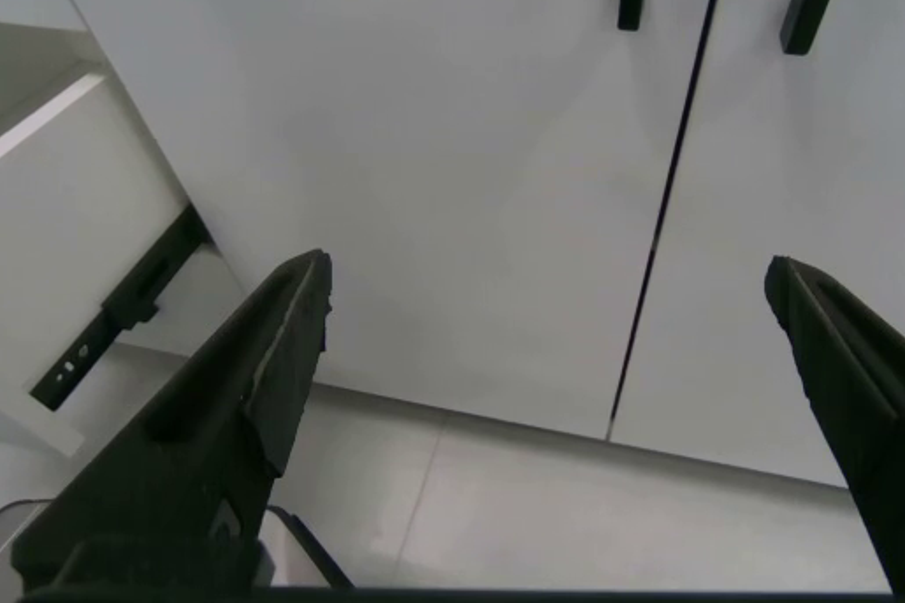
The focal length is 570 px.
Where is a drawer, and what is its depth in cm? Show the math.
Pixel: (69, 201)
Edge pixels: (69, 72), (69, 452)
Span in the image = 452 - 72 = 380 px
Actual span: about 26.4 cm
Depth = focal length * actual span / span in the image = 570 * 26.4 / 380 = 39.6 cm
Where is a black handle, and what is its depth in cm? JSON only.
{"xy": [807, 6], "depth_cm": 23.6}
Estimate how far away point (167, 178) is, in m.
0.447
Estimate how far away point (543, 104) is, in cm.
32.4
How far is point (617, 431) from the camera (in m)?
0.570
